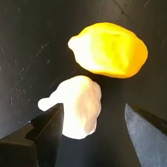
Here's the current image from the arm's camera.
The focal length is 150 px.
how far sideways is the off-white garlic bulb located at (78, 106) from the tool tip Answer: 14 millimetres to the left
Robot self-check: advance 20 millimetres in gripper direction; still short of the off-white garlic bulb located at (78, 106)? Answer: no
